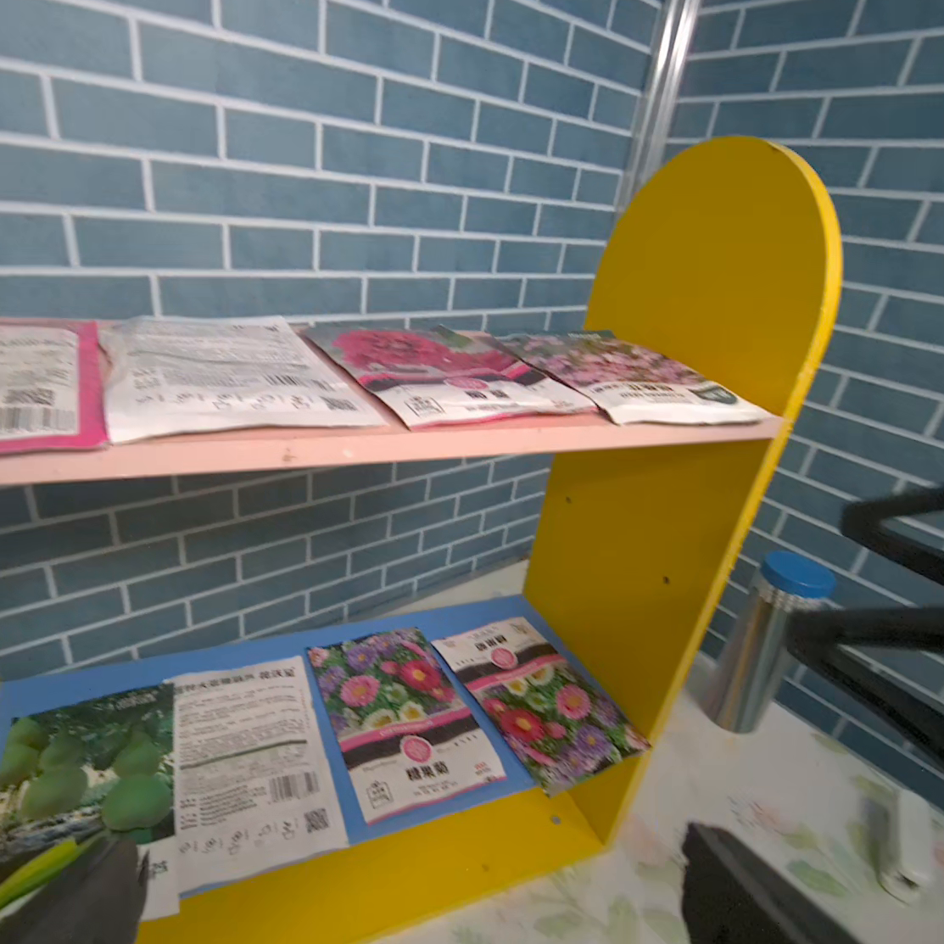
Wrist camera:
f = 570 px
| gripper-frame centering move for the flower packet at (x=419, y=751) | Right: 0.008m, then down: 0.257m. |
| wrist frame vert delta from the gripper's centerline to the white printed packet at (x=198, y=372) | Up: 0.024m. |
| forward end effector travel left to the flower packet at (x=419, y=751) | 0.251m. |
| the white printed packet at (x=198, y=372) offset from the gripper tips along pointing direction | 0.205m. |
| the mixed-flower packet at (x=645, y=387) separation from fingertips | 0.297m. |
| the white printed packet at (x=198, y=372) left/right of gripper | Left. |
